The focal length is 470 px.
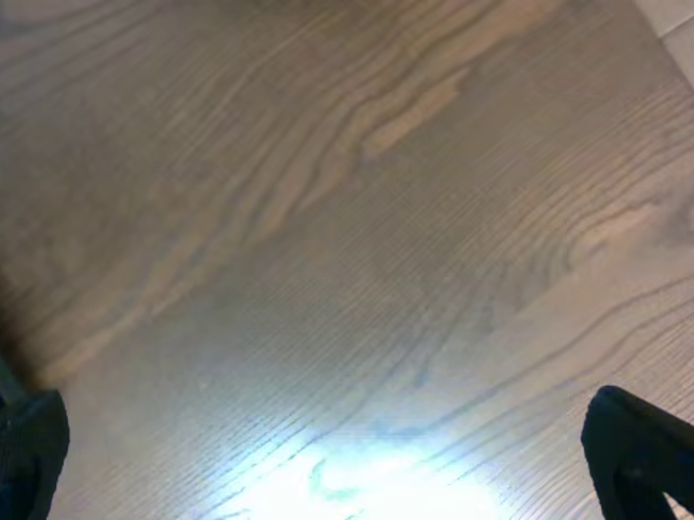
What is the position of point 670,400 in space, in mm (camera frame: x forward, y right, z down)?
(423, 287, 125)

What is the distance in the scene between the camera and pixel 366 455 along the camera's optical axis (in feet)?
1.32

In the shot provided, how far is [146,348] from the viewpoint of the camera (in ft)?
1.27

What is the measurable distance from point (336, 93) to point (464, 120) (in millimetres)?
113

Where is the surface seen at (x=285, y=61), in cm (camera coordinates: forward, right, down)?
(39.3, -5.2, -16.8)

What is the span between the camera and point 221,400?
15.43 inches

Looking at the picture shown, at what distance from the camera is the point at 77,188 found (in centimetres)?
38.0

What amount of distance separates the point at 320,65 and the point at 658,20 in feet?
0.97

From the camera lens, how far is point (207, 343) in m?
0.39

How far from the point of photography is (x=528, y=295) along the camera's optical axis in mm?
411

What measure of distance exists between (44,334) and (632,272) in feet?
1.66

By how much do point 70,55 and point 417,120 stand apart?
29.6cm

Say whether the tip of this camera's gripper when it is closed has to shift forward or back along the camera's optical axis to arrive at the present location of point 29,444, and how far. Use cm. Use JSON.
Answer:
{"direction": "back", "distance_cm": 1.8}

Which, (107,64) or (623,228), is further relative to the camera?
(623,228)

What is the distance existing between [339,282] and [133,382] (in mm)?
191

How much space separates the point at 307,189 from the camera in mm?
395

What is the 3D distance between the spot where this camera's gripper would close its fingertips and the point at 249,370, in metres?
0.31

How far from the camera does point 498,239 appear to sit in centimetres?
40.8

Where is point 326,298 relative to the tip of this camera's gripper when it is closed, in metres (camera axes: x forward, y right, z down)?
(0.302, -0.015, -0.002)

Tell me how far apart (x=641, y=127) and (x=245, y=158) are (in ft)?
1.14

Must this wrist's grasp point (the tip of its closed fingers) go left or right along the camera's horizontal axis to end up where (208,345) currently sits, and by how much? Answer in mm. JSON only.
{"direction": "left", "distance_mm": 113}

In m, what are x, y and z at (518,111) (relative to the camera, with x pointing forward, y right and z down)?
(0.408, 0.148, -0.128)

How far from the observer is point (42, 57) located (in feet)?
1.24
